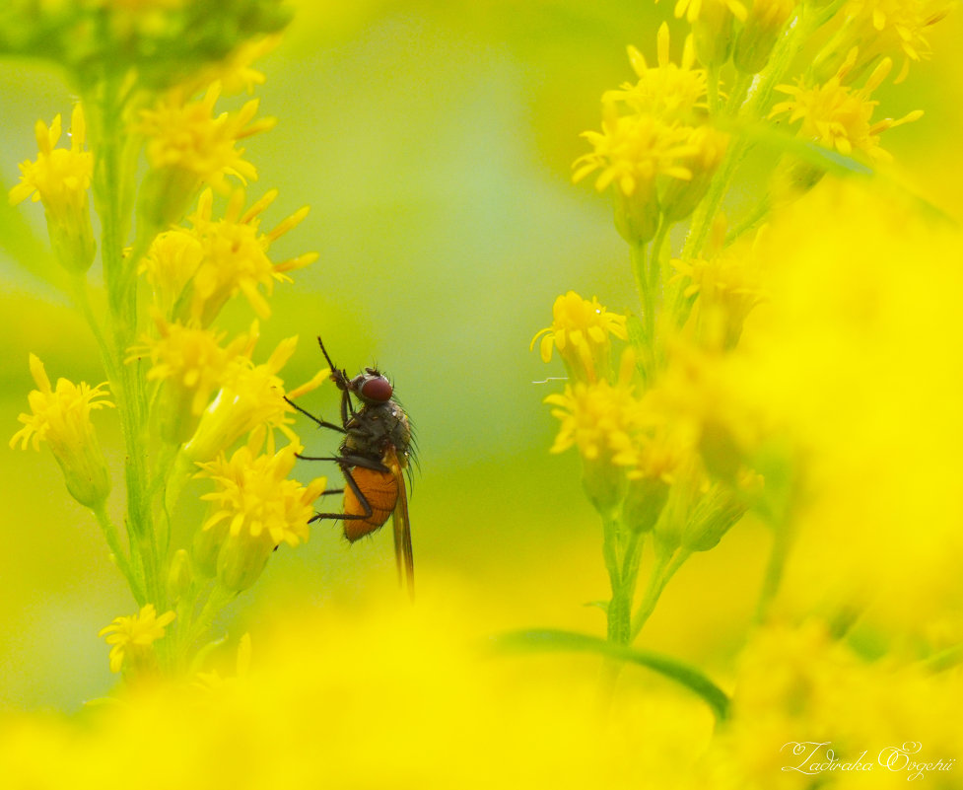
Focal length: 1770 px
- If you measured straight from the green leaf near (618, 655) to the yellow flower cluster near (182, 330) with a ruler, what would you get?
- 2.1 centimeters
- The green stem near (124, 320) — depth?
- 6.8 centimeters
- Tell me the distance from the viewpoint to the green leaf near (618, 655).
- 6.1 centimeters
